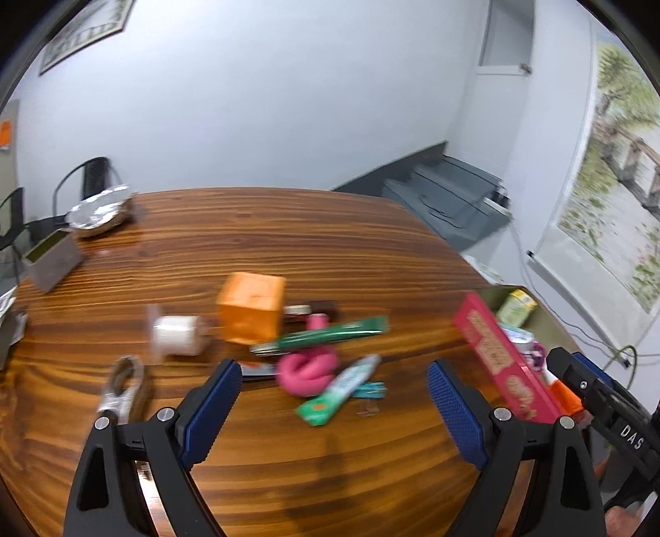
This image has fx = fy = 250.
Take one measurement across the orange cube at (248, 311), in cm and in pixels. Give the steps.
Real size ≈ 7.4 cm
Edges: (246, 344), (252, 273)
Size in the image = sqrt((252 - 246)^2 + (344 - 273)^2) = 71 px
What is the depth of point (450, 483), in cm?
16.2
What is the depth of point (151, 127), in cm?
117.0
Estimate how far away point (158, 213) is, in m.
0.451
